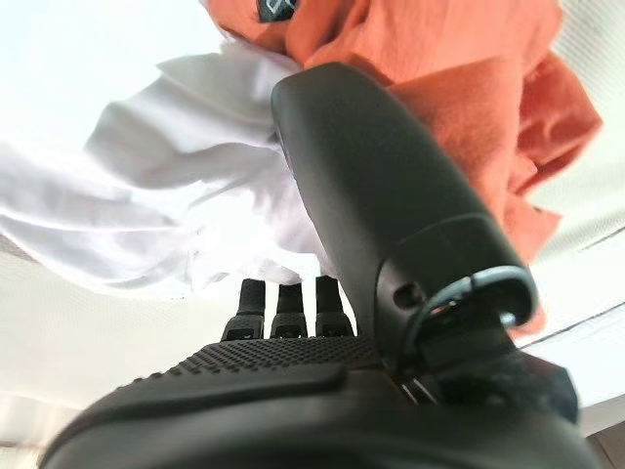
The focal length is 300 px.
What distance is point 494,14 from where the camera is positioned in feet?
0.417

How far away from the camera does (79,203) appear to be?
149 millimetres

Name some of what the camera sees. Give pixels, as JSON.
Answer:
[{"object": "orange cloth", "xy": [469, 68]}, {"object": "white cloth", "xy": [196, 176]}]
